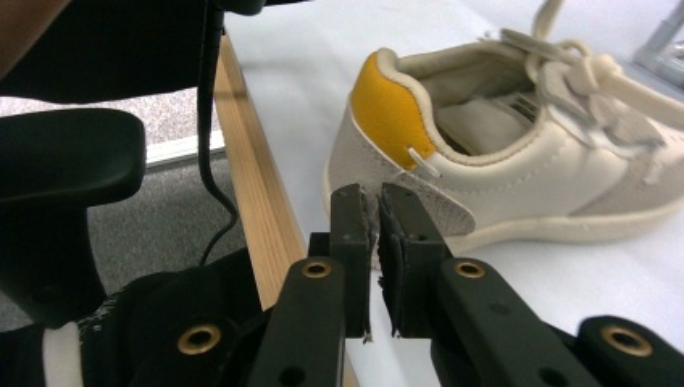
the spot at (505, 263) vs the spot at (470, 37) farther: spot at (470, 37)
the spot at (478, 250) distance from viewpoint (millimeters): 144
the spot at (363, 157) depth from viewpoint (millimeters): 96
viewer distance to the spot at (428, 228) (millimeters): 76
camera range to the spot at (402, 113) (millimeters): 97
